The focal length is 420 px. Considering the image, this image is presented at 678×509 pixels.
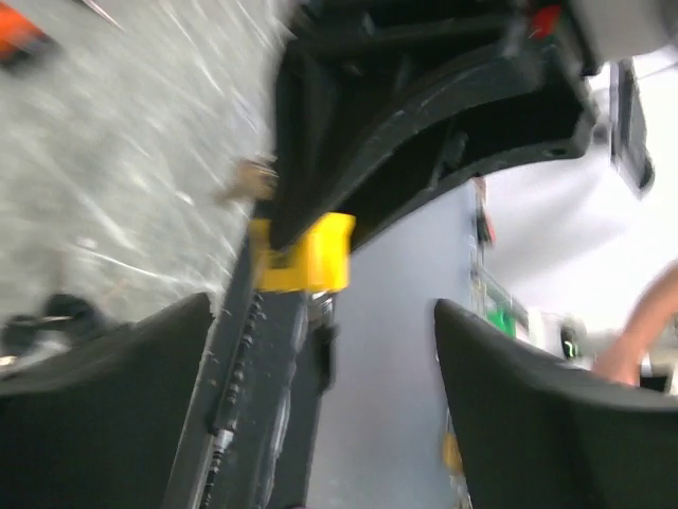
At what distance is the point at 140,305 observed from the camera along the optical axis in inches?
14.27

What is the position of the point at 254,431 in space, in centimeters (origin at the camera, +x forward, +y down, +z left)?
(41.5, 17.5, 8.3)

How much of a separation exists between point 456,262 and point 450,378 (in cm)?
75.0

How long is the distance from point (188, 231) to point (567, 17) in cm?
37.1

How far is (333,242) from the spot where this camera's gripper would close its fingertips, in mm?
41

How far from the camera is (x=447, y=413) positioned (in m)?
0.686

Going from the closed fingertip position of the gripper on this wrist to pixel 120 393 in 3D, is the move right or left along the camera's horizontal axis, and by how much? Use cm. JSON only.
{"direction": "left", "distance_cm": 4.1}

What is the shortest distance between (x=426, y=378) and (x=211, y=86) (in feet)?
1.711

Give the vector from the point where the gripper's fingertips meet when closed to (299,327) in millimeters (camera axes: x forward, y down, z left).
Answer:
(340, 65, 39)

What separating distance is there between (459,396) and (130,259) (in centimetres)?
33.1

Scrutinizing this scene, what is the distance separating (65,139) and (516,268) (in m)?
1.410

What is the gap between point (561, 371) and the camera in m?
0.084

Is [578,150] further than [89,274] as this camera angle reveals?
No

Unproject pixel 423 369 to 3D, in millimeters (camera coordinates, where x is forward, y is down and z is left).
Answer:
(663, 180, -137)

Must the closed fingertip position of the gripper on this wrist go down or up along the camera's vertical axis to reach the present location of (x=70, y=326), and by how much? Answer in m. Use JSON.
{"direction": "down", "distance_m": 0.033}

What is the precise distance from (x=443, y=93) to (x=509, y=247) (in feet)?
4.474

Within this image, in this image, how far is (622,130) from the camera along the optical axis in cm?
59.5

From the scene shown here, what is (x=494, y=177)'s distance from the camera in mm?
1128

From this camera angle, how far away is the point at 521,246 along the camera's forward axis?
1.357m

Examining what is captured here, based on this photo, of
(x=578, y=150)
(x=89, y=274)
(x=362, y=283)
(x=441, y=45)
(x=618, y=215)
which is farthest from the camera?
(x=618, y=215)

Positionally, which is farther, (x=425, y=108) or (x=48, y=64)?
(x=48, y=64)

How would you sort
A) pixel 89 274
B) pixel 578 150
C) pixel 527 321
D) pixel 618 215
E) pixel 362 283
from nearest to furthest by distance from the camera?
1. pixel 578 150
2. pixel 89 274
3. pixel 362 283
4. pixel 527 321
5. pixel 618 215

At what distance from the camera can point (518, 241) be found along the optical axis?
4.395ft

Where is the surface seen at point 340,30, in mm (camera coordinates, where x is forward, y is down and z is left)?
(137, -76, -1)

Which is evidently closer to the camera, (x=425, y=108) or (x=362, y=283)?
(x=425, y=108)

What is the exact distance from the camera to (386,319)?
0.621 meters

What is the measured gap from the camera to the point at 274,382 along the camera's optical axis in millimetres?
446
